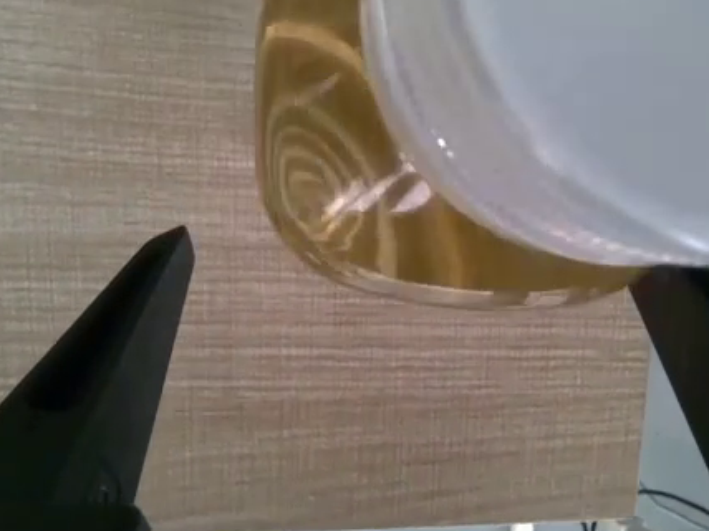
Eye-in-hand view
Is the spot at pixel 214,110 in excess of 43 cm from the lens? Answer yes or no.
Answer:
No.
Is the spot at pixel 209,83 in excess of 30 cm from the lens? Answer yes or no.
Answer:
No.
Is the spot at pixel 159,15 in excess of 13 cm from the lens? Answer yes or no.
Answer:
Yes.
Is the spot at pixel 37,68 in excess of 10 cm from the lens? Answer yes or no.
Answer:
Yes.
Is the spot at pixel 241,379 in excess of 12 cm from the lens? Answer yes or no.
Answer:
Yes.
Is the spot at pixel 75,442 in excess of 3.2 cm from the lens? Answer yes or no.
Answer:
Yes.
